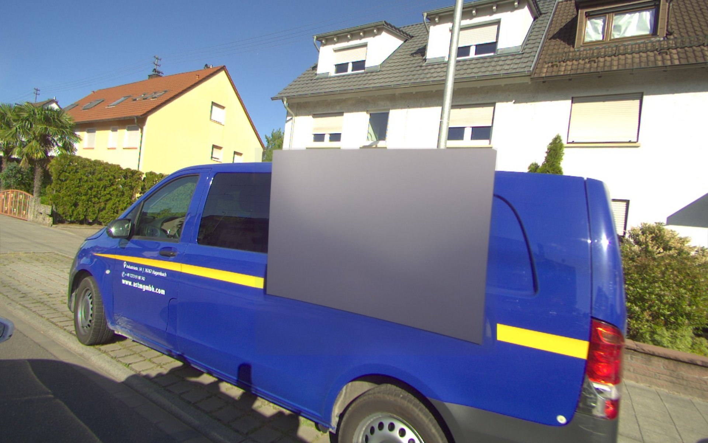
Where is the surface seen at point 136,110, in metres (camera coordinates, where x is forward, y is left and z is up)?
(21.89, 13.16, 6.96)

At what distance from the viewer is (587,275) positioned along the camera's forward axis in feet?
5.05

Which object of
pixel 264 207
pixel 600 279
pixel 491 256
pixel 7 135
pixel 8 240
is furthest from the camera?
pixel 7 135

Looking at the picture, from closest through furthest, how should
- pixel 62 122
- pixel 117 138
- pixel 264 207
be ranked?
pixel 264 207 → pixel 62 122 → pixel 117 138

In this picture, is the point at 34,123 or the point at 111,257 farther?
the point at 34,123

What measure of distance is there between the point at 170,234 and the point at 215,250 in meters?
0.87

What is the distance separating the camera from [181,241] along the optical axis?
2930 millimetres

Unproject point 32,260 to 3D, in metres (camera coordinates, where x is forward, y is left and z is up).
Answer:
(7.59, 6.73, -0.58)

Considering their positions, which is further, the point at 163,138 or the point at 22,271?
the point at 163,138

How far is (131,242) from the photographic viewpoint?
10.7ft

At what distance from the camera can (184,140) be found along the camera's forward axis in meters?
23.0

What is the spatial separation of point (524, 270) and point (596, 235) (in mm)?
325

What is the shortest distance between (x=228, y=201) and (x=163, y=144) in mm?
22374

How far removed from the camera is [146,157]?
21.2 metres

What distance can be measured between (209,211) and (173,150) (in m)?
22.6

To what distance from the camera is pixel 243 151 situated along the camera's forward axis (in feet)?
88.5

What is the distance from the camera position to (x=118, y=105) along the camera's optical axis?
25.2 metres

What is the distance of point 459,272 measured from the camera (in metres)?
1.79

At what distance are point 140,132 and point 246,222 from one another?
76.0 ft

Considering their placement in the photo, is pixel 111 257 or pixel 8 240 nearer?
pixel 111 257

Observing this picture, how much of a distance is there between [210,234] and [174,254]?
15.5 inches

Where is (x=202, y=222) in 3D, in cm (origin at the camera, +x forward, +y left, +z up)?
(289, 121, 7)

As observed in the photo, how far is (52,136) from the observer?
17.5m
